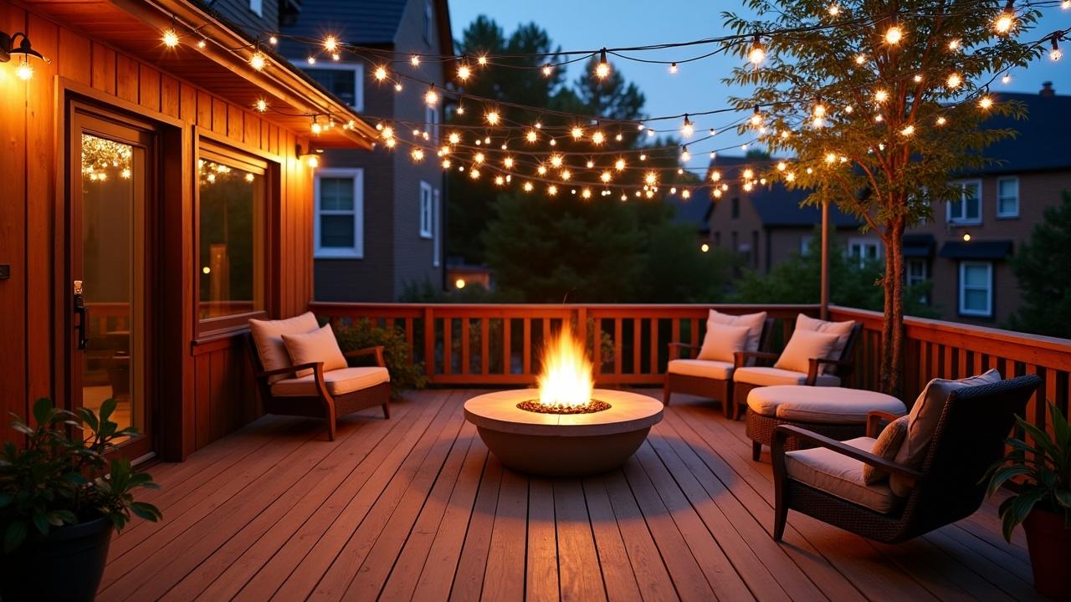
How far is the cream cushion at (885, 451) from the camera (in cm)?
316.8
